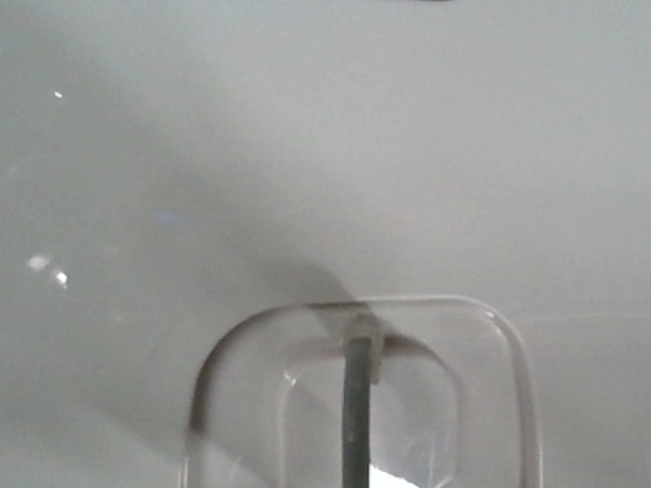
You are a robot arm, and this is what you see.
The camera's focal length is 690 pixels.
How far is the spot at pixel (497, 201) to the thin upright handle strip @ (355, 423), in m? 0.066 m.
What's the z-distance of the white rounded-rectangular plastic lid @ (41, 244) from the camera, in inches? 6.6 in.
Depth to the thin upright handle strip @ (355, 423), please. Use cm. 15.6 cm.
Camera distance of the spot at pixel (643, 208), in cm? 17.4 cm.
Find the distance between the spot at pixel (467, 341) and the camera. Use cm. 17.8 cm.
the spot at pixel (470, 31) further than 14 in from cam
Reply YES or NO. NO.
